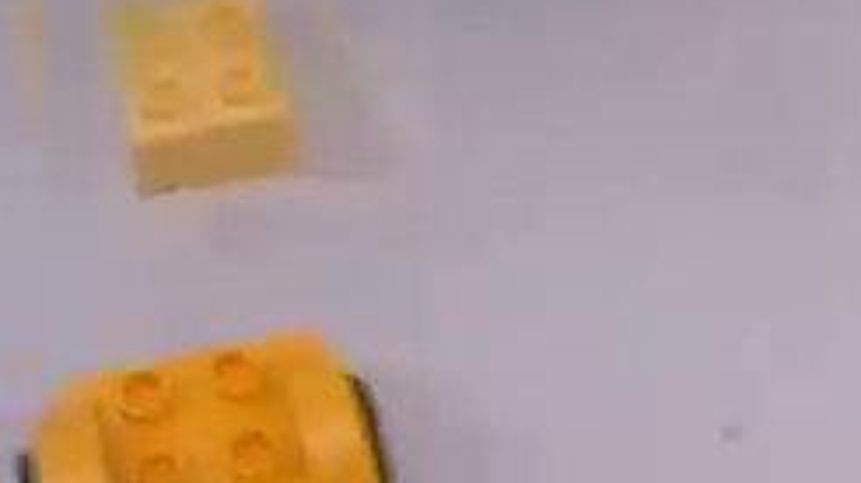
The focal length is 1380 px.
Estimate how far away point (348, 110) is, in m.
0.303
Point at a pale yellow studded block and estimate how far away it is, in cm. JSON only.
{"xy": [208, 103], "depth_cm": 27.6}
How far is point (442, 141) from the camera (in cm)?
30.3
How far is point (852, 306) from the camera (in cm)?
29.7
